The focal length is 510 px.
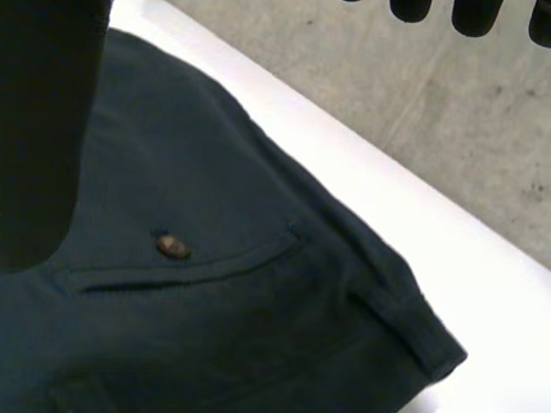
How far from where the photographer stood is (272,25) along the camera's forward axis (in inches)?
32.57

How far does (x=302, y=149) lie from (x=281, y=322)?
1.185 feet

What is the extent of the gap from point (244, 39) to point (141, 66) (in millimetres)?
534

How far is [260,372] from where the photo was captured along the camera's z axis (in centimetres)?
18.5

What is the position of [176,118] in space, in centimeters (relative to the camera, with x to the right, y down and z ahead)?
(-6.2, -5.5, 32.5)

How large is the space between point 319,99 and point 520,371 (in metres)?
0.534

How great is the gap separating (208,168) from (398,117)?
47.8cm

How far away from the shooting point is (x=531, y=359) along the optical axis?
0.370 meters

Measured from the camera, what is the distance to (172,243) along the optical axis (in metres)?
0.237

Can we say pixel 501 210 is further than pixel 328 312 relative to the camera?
Yes

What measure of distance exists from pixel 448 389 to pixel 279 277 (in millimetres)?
138

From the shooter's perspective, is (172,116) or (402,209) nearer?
(172,116)

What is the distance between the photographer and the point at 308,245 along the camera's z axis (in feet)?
0.847

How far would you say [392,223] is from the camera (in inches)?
19.14

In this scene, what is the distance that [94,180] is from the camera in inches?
9.92

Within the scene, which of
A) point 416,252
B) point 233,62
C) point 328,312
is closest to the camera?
point 328,312

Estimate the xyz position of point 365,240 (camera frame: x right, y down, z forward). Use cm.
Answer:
(4.7, 1.8, 26.3)

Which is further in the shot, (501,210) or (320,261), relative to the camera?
(501,210)

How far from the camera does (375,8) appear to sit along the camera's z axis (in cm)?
71.7

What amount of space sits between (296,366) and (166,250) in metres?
0.080

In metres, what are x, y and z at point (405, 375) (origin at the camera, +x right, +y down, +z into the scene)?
(0.053, 0.068, 0.200)

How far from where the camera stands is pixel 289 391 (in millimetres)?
181

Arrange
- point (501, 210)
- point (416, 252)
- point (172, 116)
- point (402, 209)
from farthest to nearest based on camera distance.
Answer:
point (501, 210), point (402, 209), point (416, 252), point (172, 116)
